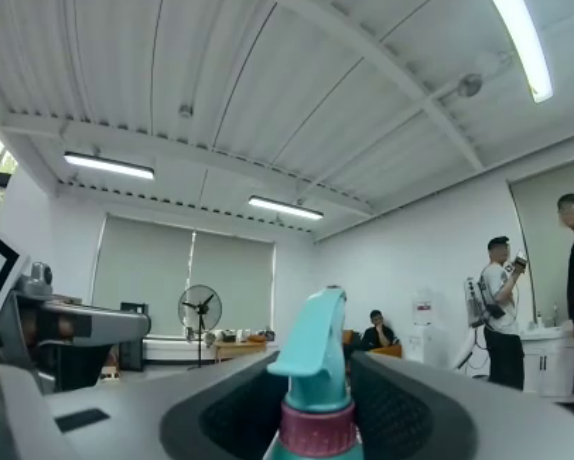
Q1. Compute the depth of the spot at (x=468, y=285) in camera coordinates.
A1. The camera is 139.4 cm from the spot at (x=468, y=285).

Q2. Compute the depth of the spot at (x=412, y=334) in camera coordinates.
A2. The camera is 211.2 cm from the spot at (x=412, y=334).

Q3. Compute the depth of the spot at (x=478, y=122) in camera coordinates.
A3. The camera is 148.9 cm from the spot at (x=478, y=122).

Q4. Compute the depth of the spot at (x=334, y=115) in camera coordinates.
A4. The camera is 183.5 cm from the spot at (x=334, y=115).

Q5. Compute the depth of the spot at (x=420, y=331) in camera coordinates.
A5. The camera is 200.8 cm from the spot at (x=420, y=331).

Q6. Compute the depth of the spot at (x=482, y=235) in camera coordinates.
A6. The camera is 185.7 cm from the spot at (x=482, y=235).

